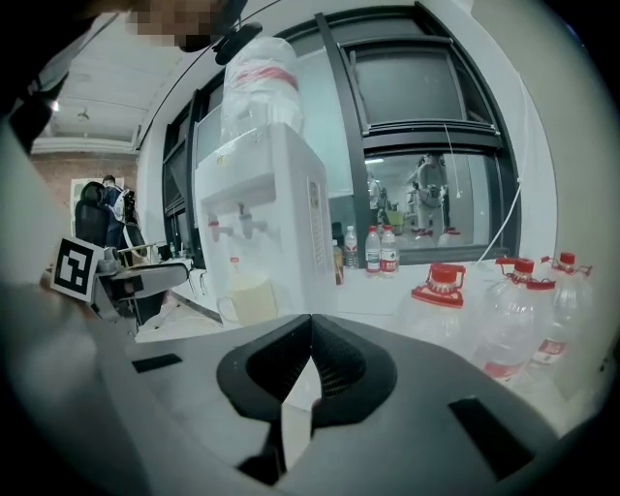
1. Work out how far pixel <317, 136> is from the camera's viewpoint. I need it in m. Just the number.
0.777
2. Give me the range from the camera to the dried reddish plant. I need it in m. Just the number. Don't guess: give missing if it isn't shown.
missing
